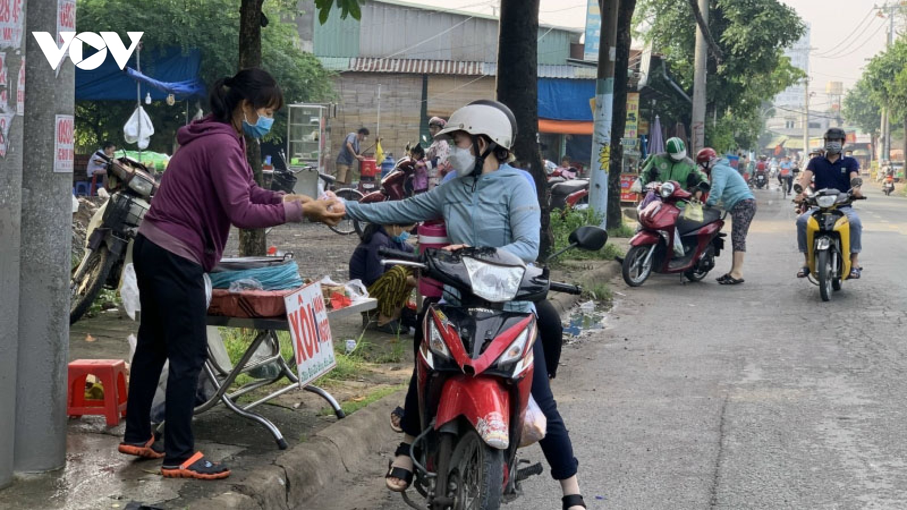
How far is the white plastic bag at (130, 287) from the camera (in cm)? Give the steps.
Edges: (126, 262), (131, 319)
Actual size ≈ 29.7 cm
Size in the image = √((131 - 126)² + (319 - 262)²) = 57 px
Focal length ≈ 1110 px
Depth = focal length · actual size / size in the image = 1110 · 29.7 / 57 = 578.4 cm
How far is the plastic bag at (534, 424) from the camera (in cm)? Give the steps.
Edges: (529, 394), (524, 446)
Actual size ≈ 21.5 cm
Size in the image = √((529 - 524)² + (446 - 394)²) = 52 px
Depth = focal length · actual size / size in the image = 1110 · 21.5 / 52 = 458.9 cm
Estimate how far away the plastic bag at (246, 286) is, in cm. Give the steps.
Edges: (228, 288), (263, 285)
Actual size ≈ 16.7 cm
Size in the image = √((263 - 228)² + (288 - 285)²) = 35 px
Depth = focal length · actual size / size in the image = 1110 · 16.7 / 35 = 529.6 cm
